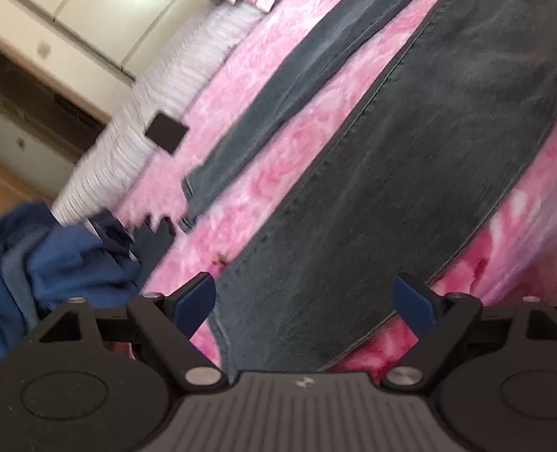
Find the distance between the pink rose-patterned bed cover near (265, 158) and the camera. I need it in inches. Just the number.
16.3
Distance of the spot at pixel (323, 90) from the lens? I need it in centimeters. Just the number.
38.9
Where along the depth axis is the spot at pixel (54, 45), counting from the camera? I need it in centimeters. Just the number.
158.8
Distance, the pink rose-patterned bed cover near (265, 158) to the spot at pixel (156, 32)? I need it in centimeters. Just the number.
199.5
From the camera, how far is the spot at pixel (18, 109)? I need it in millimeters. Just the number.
2335
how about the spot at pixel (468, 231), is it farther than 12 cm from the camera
yes
